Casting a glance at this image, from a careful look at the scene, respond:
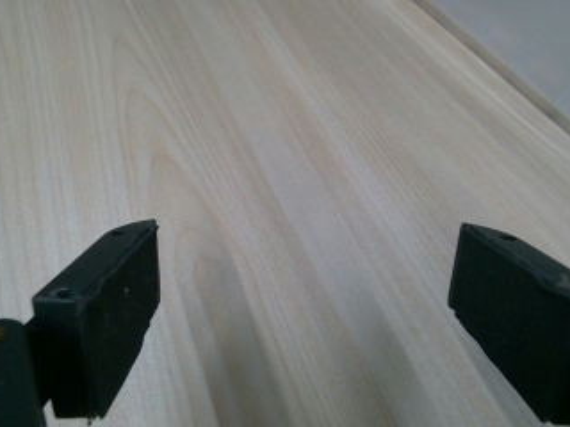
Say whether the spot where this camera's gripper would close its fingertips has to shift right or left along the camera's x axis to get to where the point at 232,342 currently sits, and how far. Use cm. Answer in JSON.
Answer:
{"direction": "left", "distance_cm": 2.0}

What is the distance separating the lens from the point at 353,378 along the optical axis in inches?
4.68

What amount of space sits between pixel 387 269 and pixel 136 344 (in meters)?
0.088

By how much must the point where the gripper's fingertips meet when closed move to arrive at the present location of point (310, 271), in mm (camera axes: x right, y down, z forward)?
(5, 14, 23)

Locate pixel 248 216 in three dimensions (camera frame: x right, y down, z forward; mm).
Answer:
(-14, 1, 146)

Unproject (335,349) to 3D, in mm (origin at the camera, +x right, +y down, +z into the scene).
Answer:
(16, 43, 123)

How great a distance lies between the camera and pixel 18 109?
0.570 feet

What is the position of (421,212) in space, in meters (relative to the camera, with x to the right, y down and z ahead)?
(0.051, 0.000, 0.148)

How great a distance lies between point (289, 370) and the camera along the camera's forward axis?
0.120 m

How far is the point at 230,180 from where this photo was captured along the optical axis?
0.506 feet

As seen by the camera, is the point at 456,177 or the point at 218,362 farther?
the point at 456,177

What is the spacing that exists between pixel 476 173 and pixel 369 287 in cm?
6.7

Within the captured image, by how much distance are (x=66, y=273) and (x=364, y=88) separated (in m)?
0.151

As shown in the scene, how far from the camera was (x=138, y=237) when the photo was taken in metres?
0.083

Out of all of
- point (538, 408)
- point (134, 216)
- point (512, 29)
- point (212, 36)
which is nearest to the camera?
point (538, 408)

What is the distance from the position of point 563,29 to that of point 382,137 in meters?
0.074

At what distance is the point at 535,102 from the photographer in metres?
0.174

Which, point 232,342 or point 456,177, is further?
point 456,177

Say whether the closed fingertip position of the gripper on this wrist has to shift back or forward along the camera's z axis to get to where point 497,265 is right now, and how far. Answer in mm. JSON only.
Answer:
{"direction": "back", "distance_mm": 41}

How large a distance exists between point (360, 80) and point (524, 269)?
0.136 meters

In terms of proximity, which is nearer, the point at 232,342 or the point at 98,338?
the point at 98,338

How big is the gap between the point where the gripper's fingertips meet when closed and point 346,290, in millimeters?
33

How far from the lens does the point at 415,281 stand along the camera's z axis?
0.134 meters

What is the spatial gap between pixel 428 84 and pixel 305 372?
0.138 meters

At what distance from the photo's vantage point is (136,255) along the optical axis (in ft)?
0.258

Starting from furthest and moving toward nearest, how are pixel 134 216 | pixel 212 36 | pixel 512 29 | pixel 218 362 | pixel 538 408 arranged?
pixel 212 36 → pixel 512 29 → pixel 134 216 → pixel 218 362 → pixel 538 408

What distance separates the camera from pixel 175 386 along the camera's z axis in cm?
11.7
